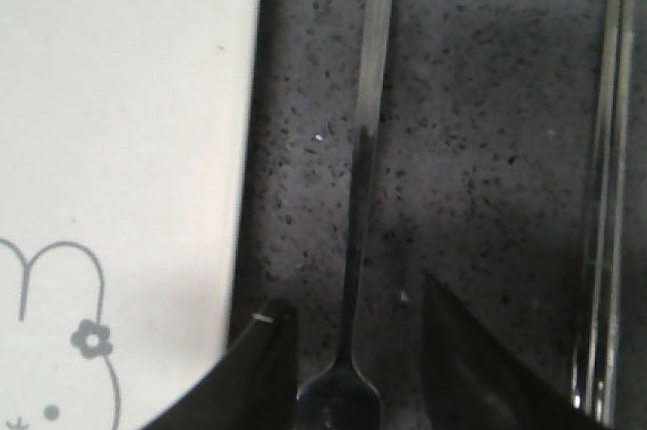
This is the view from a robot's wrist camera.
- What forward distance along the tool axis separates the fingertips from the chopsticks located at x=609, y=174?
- 0.061 meters
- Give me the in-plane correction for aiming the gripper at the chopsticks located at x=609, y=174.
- Right: 0.073 meters; up: 0.015 meters
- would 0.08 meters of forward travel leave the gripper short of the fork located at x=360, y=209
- Nope
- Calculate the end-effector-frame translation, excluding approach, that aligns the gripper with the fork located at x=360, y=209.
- Left: 0.001 meters; up: 0.005 meters
